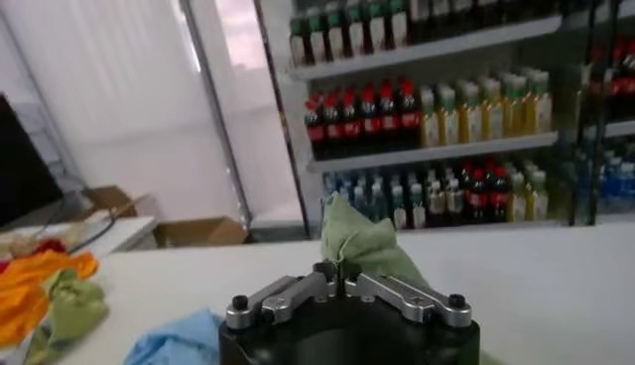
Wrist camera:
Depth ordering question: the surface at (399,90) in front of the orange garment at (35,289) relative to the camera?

no

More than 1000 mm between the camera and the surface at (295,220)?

yes

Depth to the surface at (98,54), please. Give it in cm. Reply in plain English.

The surface at (98,54) sits 192.8 cm from the camera.

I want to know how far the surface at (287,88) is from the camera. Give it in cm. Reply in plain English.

The distance between the lens and the surface at (287,88) is 126.2 cm.

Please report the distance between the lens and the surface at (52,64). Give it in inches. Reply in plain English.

The distance from the camera to the surface at (52,64) is 79.2 in.

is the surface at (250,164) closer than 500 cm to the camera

yes

